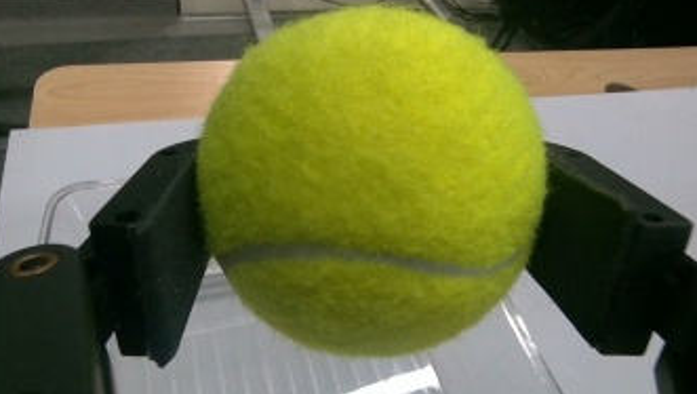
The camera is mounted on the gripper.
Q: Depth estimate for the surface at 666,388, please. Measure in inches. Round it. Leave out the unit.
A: 3
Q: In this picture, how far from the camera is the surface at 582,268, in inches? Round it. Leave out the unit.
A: 4
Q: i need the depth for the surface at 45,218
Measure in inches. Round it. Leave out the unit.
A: 6
